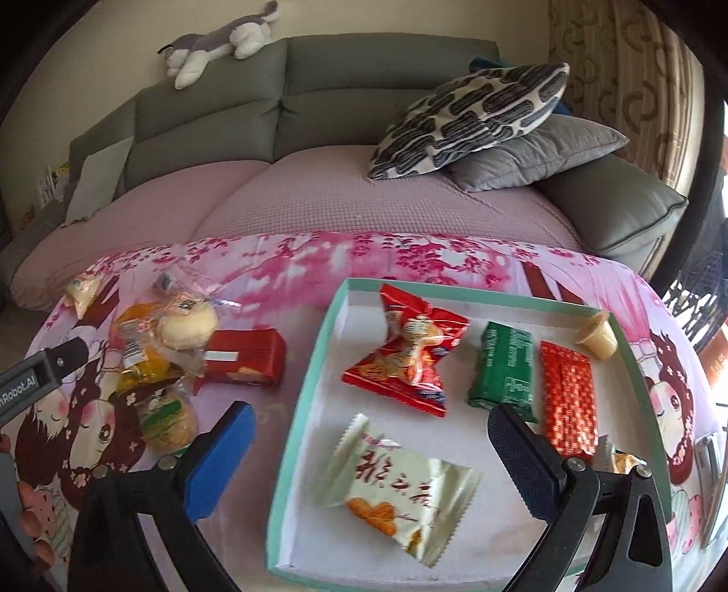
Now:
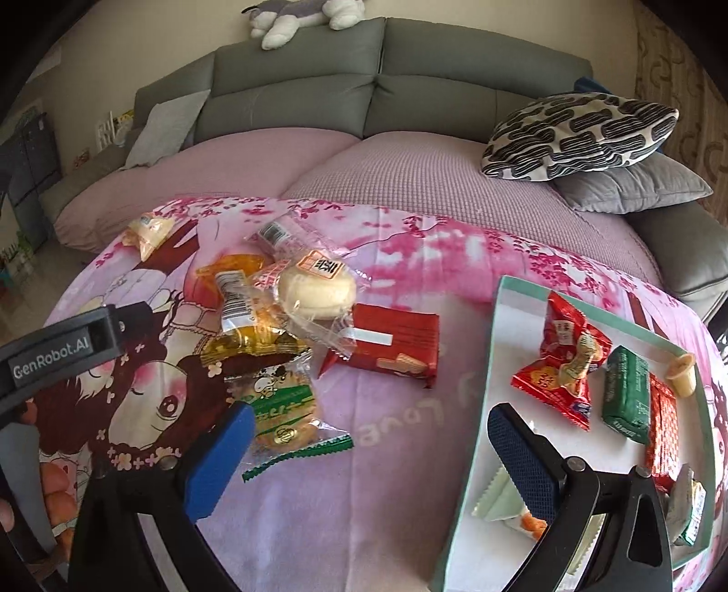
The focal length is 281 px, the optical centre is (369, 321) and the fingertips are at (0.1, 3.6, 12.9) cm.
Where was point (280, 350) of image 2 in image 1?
[169, 376]
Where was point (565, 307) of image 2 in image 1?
[400, 297]
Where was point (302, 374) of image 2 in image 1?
[179, 392]
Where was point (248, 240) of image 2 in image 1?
[151, 288]
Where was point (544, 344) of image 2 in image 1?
[389, 336]
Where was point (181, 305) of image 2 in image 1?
[107, 352]
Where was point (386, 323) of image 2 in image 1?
[235, 343]
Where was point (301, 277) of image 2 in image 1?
[166, 318]
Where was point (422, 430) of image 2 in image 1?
[269, 429]
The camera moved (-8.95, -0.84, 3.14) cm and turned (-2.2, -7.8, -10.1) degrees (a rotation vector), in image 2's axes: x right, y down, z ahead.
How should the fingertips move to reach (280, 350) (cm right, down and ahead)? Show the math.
Match in image 1: (169, 376)
Lens distortion: too large to triangulate
Depth ≈ 18.1 cm
Right of the camera ≈ -5.9 cm
Down from the camera ≈ 2.0 cm
From the fingertips = (right, down, depth) - fingertips = (-5.9, 2.0, 18.1) - (0.1, 3.6, 12.9) = (-6.0, -1.6, 5.2) cm
Between the fingers? no
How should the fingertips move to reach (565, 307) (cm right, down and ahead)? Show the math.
Match in image 1: (400, 297)
Lens distortion: too large to triangulate
Depth ≈ 16.6 cm
Right of the camera ≈ 14.1 cm
Down from the camera ≈ -1.1 cm
From the fingertips = (right, down, depth) - fingertips = (14.1, -1.1, 16.6) - (0.1, 3.6, 12.9) = (14.0, -4.7, 3.7) cm
Between the fingers? no
